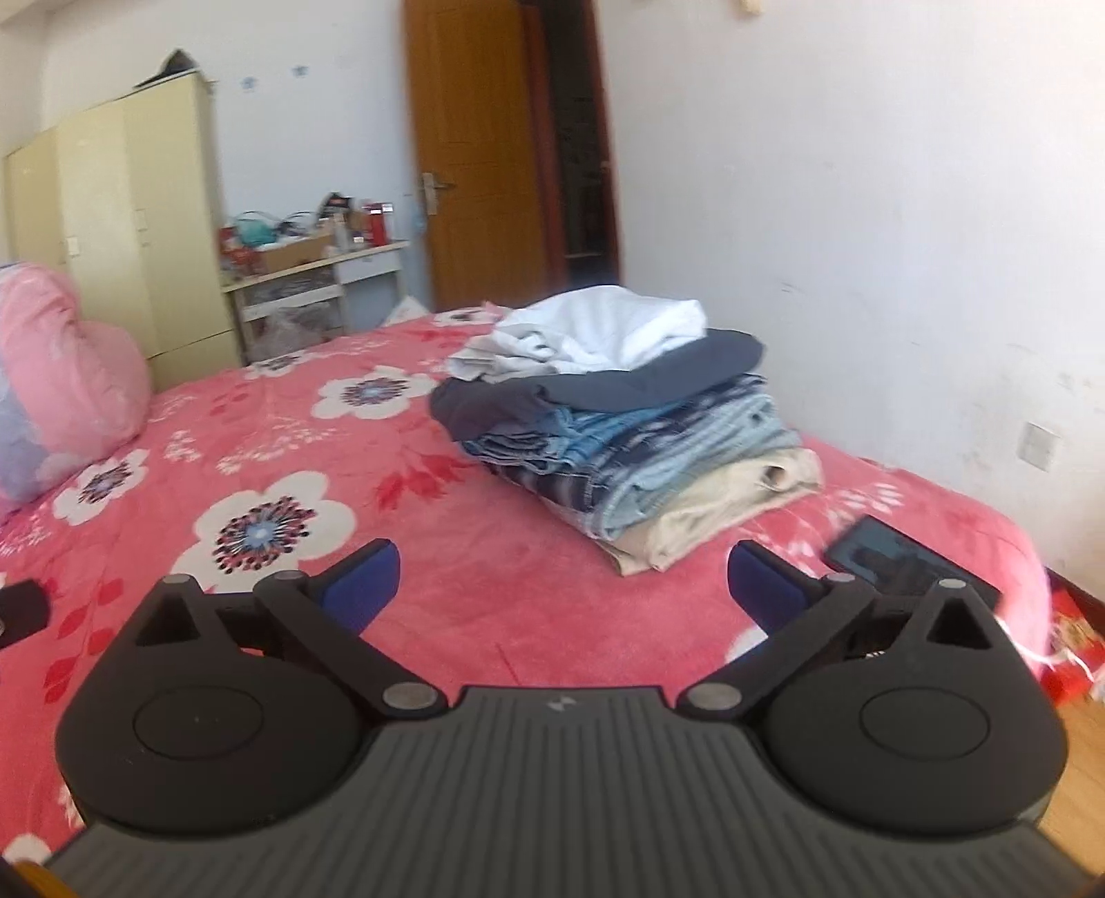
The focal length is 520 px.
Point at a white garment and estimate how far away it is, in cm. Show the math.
Pixel: (596, 329)
Opposite edges: (469, 341), (705, 320)
Apparent size = sqrt((705 - 469)**2 + (341 - 320)**2) = 237 px
Physical size ~ 23.4 cm
Distance = focal length * physical size / apparent size = 520 * 23.4 / 237 = 51.3 cm
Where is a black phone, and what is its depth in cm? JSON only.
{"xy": [872, 550], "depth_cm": 37.2}
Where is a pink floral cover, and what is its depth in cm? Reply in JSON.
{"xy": [255, 472], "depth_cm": 63.6}
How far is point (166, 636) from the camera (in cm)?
6.7
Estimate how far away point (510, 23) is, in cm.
210.9
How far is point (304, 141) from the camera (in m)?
2.02
